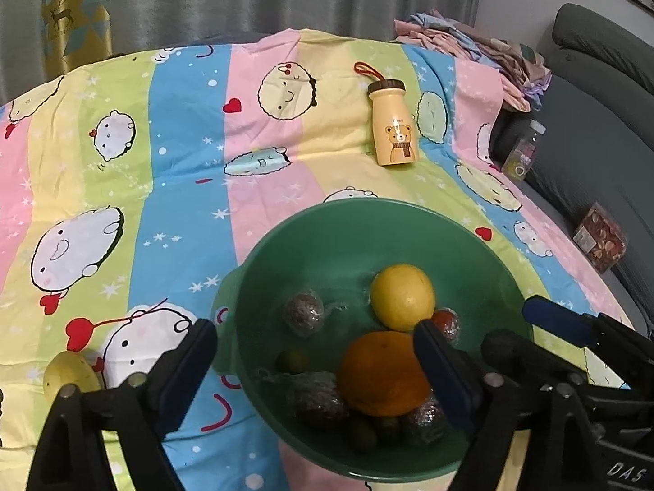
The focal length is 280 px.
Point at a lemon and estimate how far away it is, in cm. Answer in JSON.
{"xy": [401, 292], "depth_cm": 20.4}
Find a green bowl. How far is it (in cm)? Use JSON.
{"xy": [331, 249], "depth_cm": 23.3}
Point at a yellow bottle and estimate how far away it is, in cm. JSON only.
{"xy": [393, 129], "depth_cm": 38.3}
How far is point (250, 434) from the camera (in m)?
0.159
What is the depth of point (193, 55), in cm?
32.1
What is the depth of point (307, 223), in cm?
20.8
